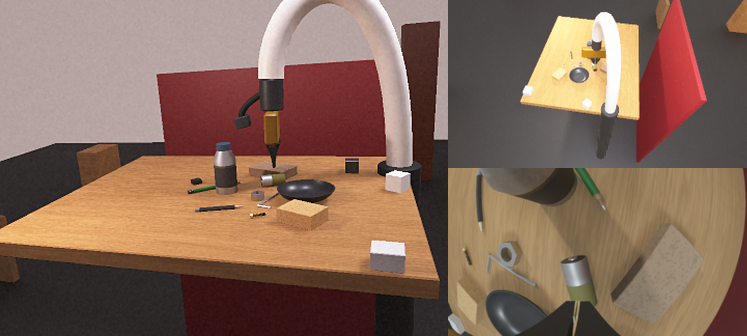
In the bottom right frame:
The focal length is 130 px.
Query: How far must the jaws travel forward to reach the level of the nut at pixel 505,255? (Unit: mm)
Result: Around 41 millimetres.
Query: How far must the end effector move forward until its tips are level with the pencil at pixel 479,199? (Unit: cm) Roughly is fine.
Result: Around 4 centimetres.
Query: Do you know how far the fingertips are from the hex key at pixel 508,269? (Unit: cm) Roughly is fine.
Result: Around 10 centimetres.
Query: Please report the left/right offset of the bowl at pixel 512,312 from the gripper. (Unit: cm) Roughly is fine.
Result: Left 10 centimetres.
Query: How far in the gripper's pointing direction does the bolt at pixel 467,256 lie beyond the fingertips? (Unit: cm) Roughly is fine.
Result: Around 4 centimetres.
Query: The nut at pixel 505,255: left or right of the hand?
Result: Left.
